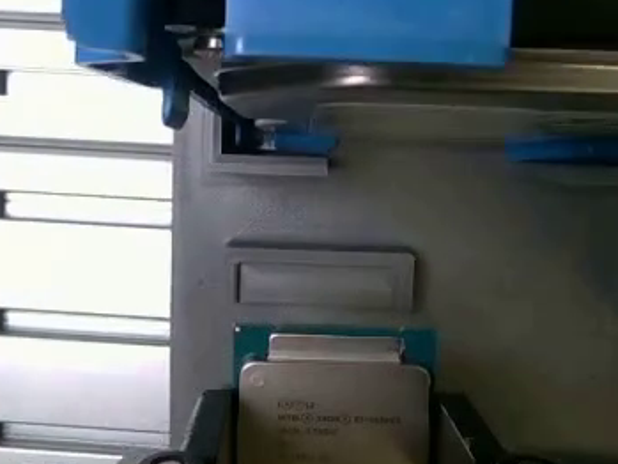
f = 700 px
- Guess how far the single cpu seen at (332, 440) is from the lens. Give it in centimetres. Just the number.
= 14.5
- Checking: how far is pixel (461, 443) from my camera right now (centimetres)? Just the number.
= 12.7
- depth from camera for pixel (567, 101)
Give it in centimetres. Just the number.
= 8.2
